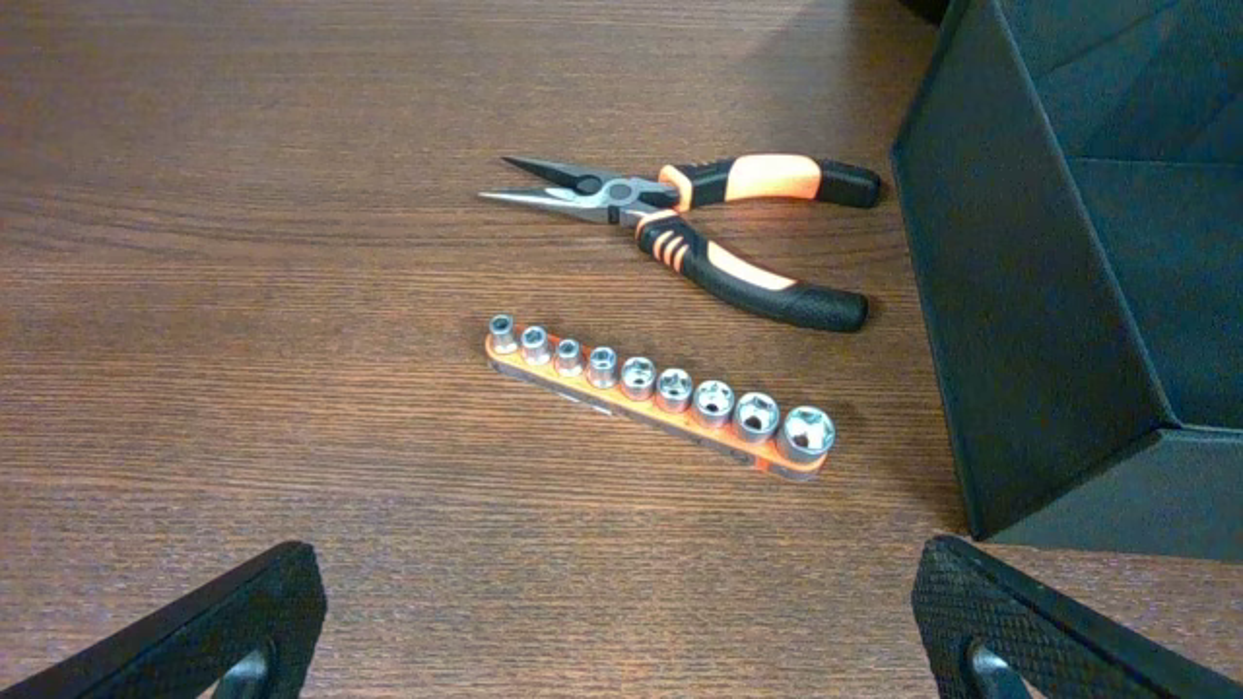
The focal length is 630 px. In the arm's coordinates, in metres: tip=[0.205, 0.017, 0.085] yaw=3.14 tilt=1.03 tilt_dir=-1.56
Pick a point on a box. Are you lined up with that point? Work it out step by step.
Box: at (1073, 381)
Where the gripper would land, going straight down: (625, 661)
Gap right in the image ≈ 0.106 m
Gap up in the image ≈ 0.051 m
Image right, in the arm's axes = (cos(yaw), sin(yaw)) = (cos(3.14), sin(3.14)) = (-1.000, 0.002)
Image up, in the arm's axes = (-sin(yaw), cos(yaw)) = (-0.002, -1.000)
Move = gap right × image right + gap up × image up = 0.106 × (-1.000, 0.002) + 0.051 × (-0.002, -1.000) = (-0.106, -0.051) m
New position = tip + move = (0.205, 0.017) + (-0.106, -0.051) = (0.099, -0.034) m
Length of the move = √((-0.106)² + (-0.051)²) = 0.118 m
Lined up (within 0.02 m)? 0.118 ≥ 0.02, so no
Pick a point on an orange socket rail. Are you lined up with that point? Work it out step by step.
Orange socket rail: at (606, 399)
Where the gripper would land, going straight down: (625, 661)
Gap right in the image ≈ -0.006 m
Gap up in the image ≈ 0.080 m
Image right, in the arm's axes = (cos(yaw), sin(yaw)) = (cos(3.14), sin(3.14)) = (-1.000, 0.002)
Image up, in the arm's axes = (-sin(yaw), cos(yaw)) = (-0.002, -1.000)
Move = gap right × image right + gap up × image up = -0.006 × (-1.000, 0.002) + 0.080 × (-0.002, -1.000) = (0.006, -0.080) m
New position = tip + move = (0.205, 0.017) + (0.006, -0.080) = (0.211, -0.063) m
Length of the move = √(0.006² + (-0.080)²) = 0.080 m
Lined up (within 0.02 m)? 0.080 ≥ 0.02, so no
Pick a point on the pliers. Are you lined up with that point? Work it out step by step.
Pliers: at (597, 195)
Where the gripper would land, going straight down: (625, 661)
Gap right in the image ≈ -0.012 m
Gap up in the image ≈ 0.174 m
Image right, in the arm's axes = (cos(yaw), sin(yaw)) = (cos(3.14), sin(3.14)) = (-1.000, 0.002)
Image up, in the arm's axes = (-sin(yaw), cos(yaw)) = (-0.002, -1.000)
Move = gap right × image right + gap up × image up = -0.012 × (-1.000, 0.002) + 0.174 × (-0.002, -1.000) = (0.012, -0.174) m
New position = tip + move = (0.205, 0.017) + (0.012, -0.174) = (0.217, -0.157) m
Length of the move = √(0.012² + (-0.174)²) = 0.174 m
Lined up (within 0.02 m)? 0.174 ≥ 0.02, so no
